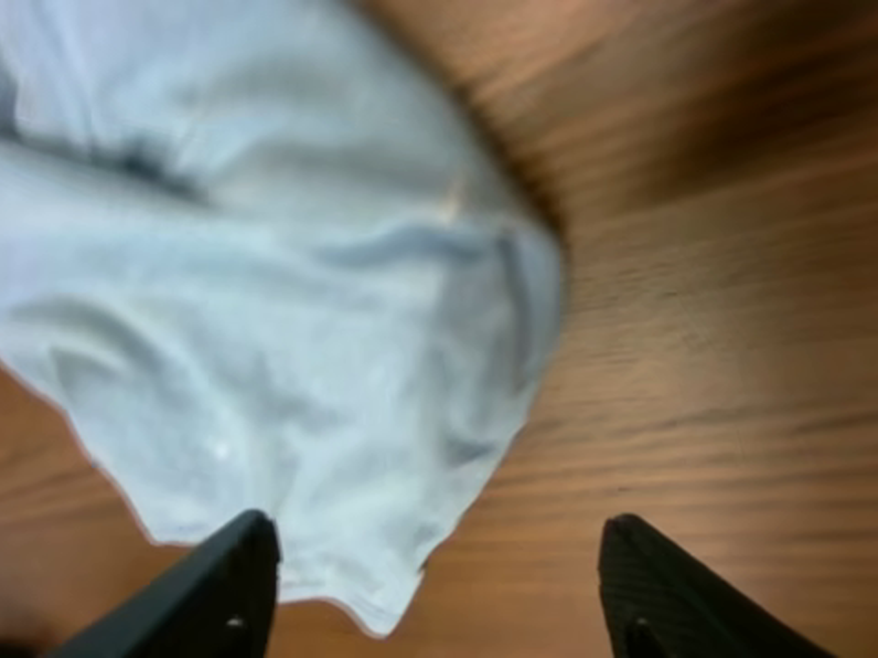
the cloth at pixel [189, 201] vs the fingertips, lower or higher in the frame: Higher.
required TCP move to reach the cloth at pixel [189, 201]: Left 2.6 in, then up 1.4 in, then forward 3.3 in.
